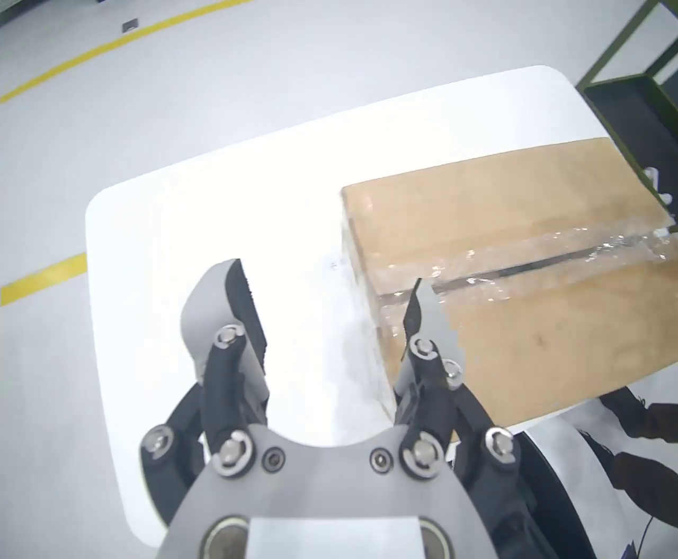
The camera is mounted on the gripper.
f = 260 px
I'm wondering how far the spot at pixel column 439, row 49 is from the spot at pixel column 534, row 291. I need it in inches. Answer in JSON.
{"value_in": 66.6}
Estimate the real-world distance between the spot at pixel column 392, row 31 and the spot at pixel column 216, row 342. I need it in inches. Answer in JSON.
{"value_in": 74.6}
From the camera, how far is the spot at pixel column 392, row 31, in inches? Answer in JSON.
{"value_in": 51.4}
